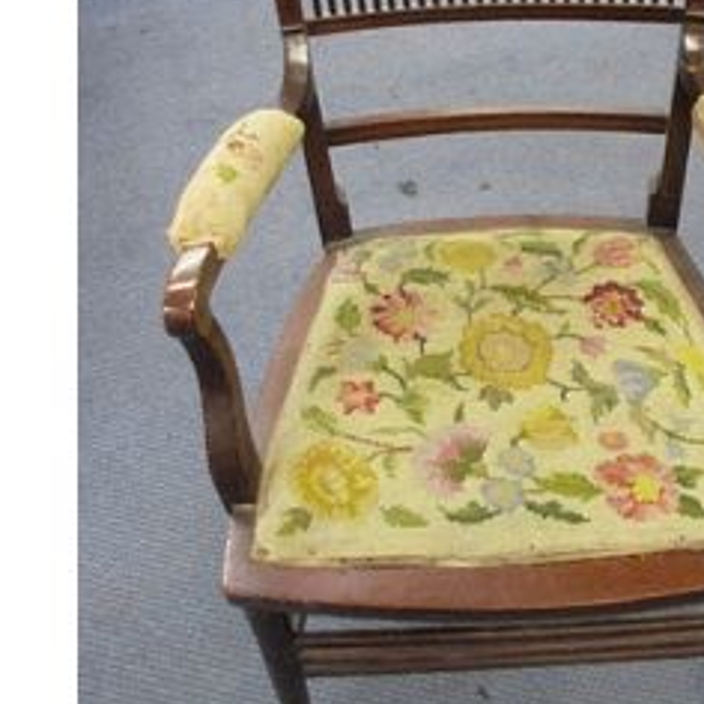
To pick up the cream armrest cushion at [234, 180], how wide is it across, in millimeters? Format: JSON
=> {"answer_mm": 61}
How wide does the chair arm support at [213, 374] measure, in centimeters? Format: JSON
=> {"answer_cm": 3.2}
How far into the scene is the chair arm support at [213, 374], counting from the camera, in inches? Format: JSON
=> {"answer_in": 37.2}
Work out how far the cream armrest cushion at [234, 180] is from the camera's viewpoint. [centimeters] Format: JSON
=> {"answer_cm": 99.5}
